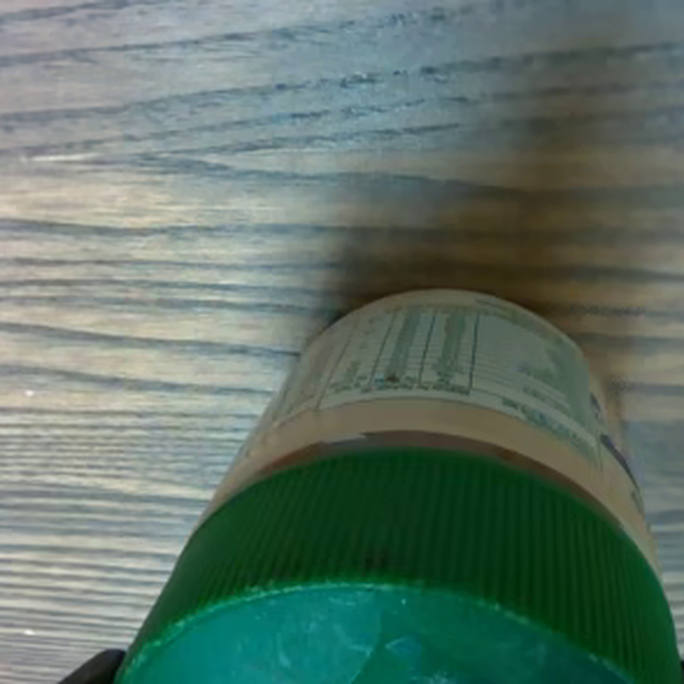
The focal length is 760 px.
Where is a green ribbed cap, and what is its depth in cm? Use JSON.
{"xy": [403, 675], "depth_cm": 7.0}
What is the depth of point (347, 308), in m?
0.143
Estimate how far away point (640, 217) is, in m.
0.130
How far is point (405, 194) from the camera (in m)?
0.132
